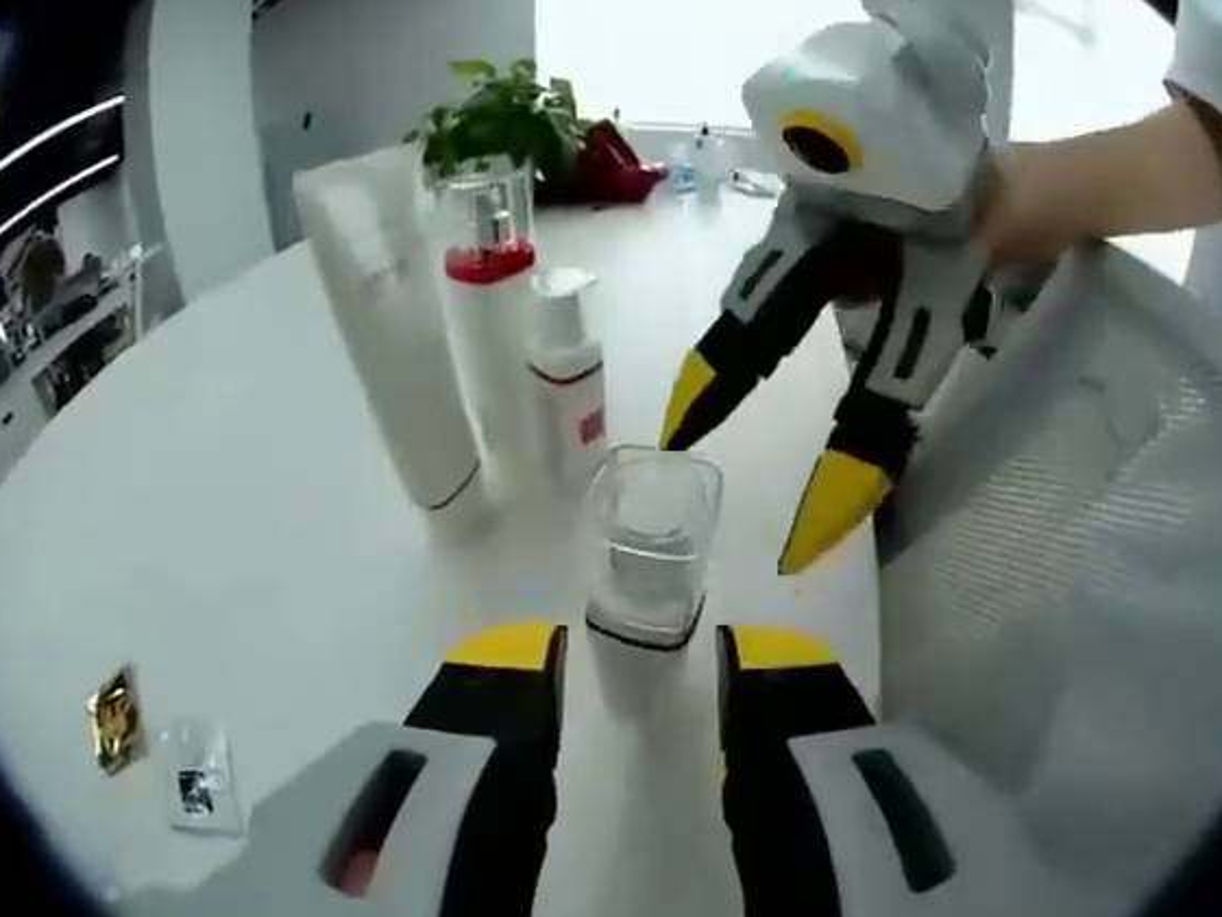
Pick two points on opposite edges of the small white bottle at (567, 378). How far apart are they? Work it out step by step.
Physical span: about 3.0 cm
Endpoints: (535, 381), (603, 376)
Span in pixels = sqrt((603 - 535)^2 + (381 - 376)^2) = 68 px
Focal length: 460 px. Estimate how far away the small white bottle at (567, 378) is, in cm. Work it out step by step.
Distance from the camera = focal length * physical span / span in pixels = 460 * 3.0 / 68 = 20.3 cm
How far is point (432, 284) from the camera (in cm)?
17.1
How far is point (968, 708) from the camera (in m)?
0.122
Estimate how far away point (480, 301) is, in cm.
20.0
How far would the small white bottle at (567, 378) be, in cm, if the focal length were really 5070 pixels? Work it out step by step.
Distance from the camera = focal length * physical span / span in pixels = 5070 * 3.0 / 68 = 223.7 cm
